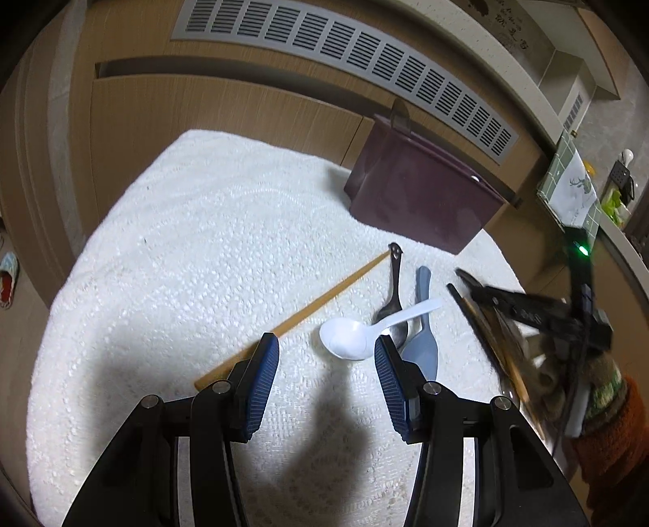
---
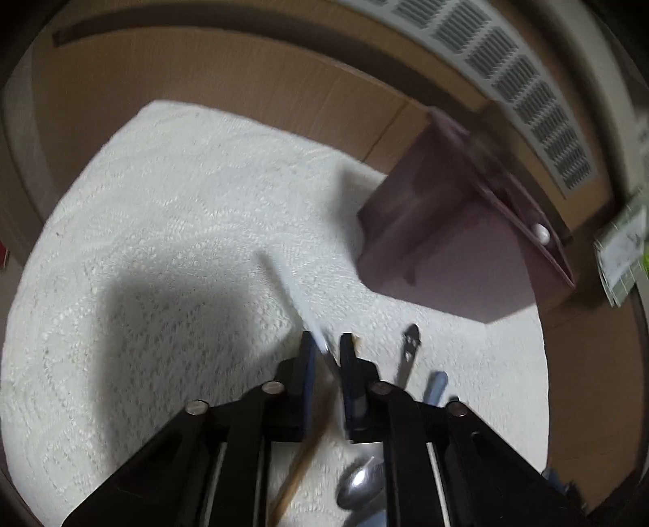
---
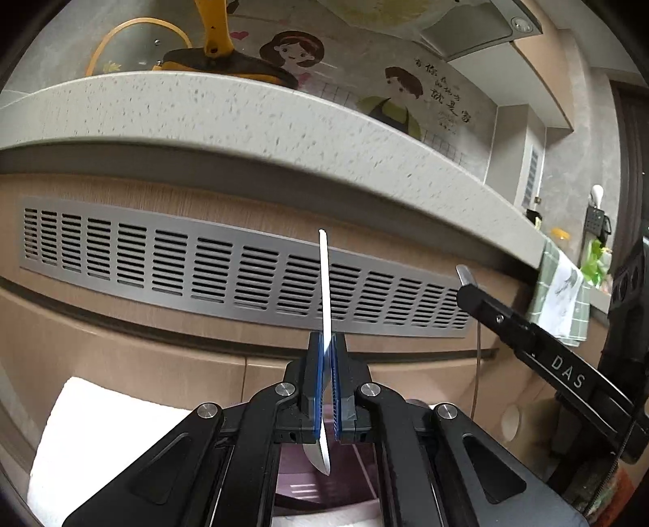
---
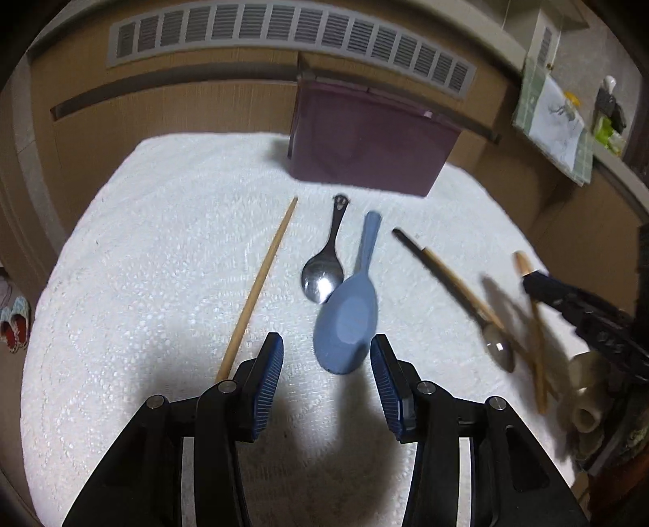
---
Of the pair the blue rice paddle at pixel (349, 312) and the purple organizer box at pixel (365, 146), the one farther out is the purple organizer box.
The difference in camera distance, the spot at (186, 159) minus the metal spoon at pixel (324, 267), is 2.8 inches.
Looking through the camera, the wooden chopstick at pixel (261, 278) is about 6.4 inches away.
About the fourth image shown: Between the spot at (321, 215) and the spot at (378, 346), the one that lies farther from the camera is the spot at (321, 215).
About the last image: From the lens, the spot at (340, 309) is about 5.6 inches away.
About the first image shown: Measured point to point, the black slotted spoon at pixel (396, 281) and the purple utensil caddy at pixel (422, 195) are 4.0 inches apart.
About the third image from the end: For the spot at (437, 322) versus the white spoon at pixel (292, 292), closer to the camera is the white spoon at pixel (292, 292).
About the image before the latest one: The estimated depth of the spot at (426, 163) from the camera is 7.1 inches.
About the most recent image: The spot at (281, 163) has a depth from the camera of 10.7 inches.
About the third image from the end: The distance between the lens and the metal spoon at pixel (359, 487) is 4.1 inches.
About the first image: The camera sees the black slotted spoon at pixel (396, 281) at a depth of 8.5 inches.
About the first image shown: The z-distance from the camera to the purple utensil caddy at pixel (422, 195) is 9.5 inches.
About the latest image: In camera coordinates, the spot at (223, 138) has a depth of 11.6 inches.
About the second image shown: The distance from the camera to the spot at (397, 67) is 6.0 inches.
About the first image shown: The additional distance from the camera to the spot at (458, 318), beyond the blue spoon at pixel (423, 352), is 2.7 inches.
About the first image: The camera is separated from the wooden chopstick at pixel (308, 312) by 6.4 inches.
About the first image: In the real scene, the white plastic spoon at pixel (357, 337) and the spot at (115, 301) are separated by 6.1 inches, point to point.
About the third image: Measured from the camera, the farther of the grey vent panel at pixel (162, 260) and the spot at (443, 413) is the grey vent panel at pixel (162, 260).
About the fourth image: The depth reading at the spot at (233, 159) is 10.2 inches.
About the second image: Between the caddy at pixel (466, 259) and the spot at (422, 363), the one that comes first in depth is the caddy at pixel (466, 259).
